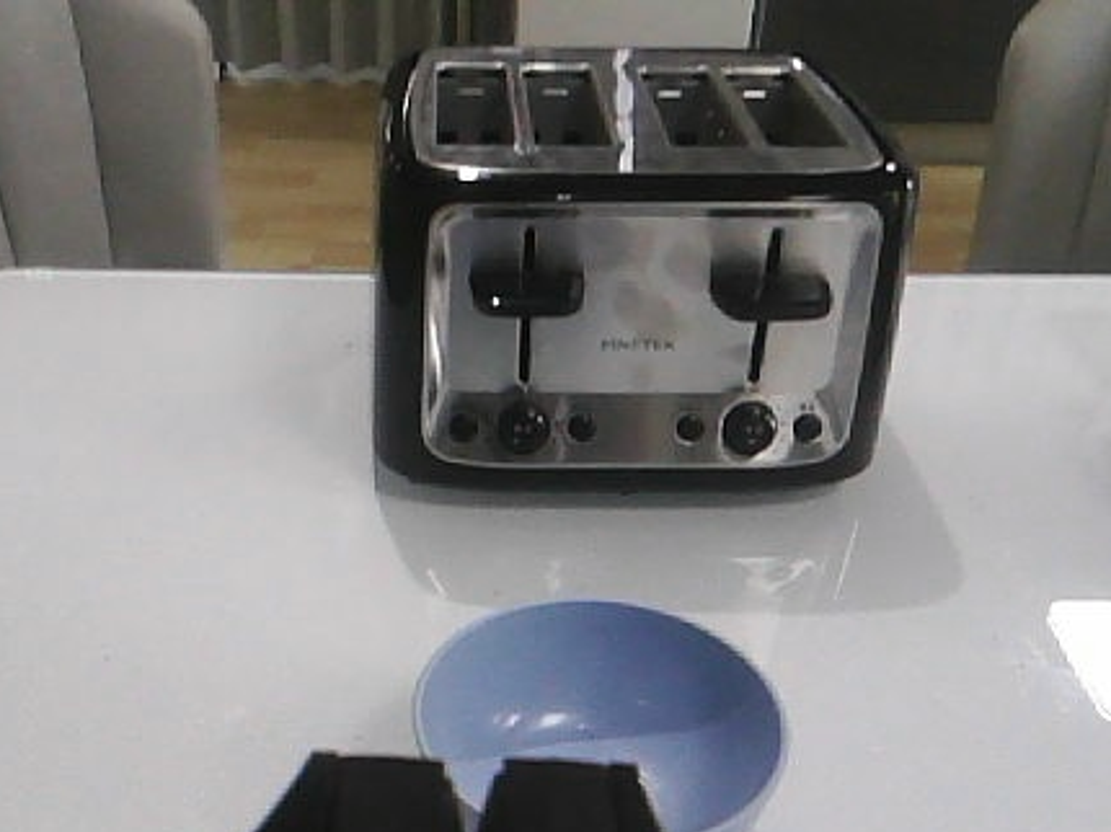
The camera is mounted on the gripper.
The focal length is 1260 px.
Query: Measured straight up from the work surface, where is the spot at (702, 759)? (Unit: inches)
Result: approximately 0.7in
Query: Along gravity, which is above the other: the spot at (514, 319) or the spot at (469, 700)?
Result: the spot at (514, 319)
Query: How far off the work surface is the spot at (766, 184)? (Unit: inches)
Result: approximately 6.6in
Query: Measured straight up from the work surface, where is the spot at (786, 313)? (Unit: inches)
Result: approximately 4.4in
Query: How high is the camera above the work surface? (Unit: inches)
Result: approximately 14.4in
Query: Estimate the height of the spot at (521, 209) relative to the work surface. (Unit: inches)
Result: approximately 6.2in
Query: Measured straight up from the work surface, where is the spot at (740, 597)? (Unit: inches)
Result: approximately 0.0in
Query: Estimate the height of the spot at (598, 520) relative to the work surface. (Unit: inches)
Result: approximately 0.0in
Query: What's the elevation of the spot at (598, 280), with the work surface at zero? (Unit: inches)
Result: approximately 4.8in
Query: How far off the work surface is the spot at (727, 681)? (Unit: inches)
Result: approximately 1.7in
